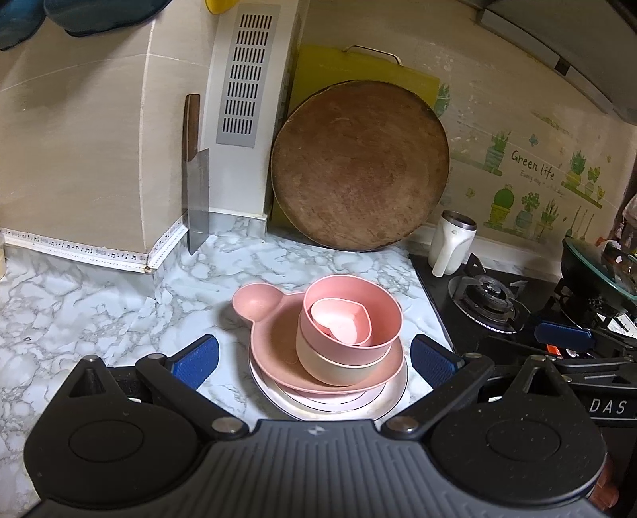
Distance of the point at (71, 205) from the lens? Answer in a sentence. The point at (71, 205) appears at a camera distance of 13.7 in.
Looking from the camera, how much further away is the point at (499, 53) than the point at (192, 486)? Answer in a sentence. With the point at (192, 486) set to zero depth, the point at (499, 53) sits at 19.2 in.
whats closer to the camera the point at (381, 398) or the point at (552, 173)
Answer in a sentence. Between the point at (381, 398) and the point at (552, 173), the one more in the foreground is the point at (381, 398).
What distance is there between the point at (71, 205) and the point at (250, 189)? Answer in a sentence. Measured in 3D, the distance from the point at (71, 205) to the point at (250, 189) is 14.3 in.
